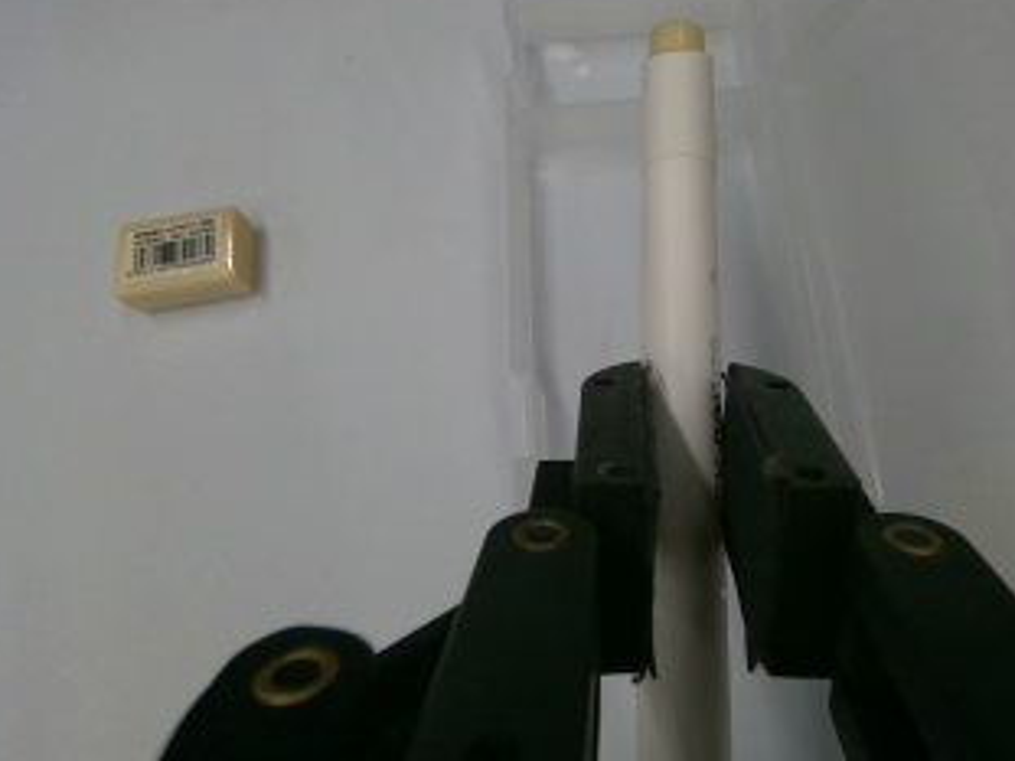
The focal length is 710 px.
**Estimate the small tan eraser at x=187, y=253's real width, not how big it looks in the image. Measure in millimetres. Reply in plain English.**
My estimate is 24 mm.

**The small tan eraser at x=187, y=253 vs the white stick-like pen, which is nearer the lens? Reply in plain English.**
The white stick-like pen is nearer the lens.

